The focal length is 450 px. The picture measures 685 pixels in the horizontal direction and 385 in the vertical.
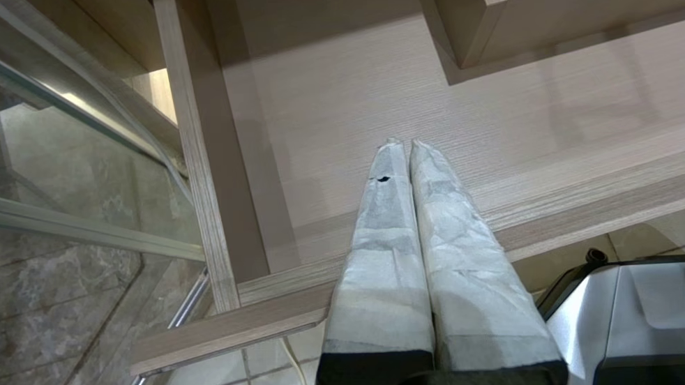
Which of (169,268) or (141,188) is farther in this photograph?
(169,268)

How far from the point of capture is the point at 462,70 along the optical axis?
1.588ft

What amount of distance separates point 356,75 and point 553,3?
0.207 metres

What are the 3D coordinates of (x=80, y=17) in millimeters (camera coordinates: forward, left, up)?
(432, 248, 166)

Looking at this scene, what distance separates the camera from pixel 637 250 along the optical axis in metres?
0.678

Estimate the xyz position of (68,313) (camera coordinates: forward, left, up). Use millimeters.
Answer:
(699, 411, -182)

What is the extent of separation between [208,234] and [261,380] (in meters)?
0.420

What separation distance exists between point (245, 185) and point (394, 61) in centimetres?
21.1

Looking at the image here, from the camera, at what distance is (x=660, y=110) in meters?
0.463

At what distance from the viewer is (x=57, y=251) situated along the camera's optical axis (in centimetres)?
72.6

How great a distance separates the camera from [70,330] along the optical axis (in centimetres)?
69.2

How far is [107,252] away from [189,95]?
0.469 metres

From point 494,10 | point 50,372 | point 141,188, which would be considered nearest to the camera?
point 494,10

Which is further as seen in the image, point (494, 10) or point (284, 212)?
point (284, 212)

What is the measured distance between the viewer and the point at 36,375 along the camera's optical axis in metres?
0.679

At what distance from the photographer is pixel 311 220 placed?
46.2 cm

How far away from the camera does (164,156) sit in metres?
0.643

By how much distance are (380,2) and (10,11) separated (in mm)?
344

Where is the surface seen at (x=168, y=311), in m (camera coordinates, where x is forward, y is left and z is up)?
(0.683, 0.258, -0.177)

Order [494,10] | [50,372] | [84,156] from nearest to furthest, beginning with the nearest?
1. [494,10]
2. [84,156]
3. [50,372]

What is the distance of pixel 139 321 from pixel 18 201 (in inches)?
15.99

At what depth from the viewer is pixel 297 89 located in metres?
0.491
